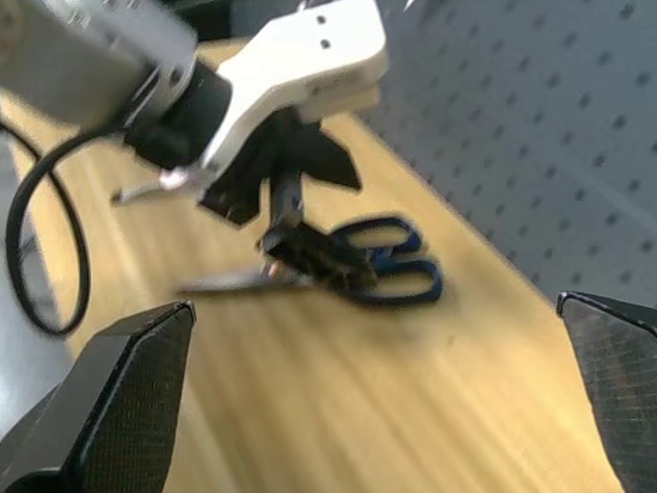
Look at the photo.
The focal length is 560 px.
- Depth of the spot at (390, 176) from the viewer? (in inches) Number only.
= 17.9
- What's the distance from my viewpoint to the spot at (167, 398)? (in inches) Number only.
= 3.5
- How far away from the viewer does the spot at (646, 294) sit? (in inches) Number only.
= 11.9
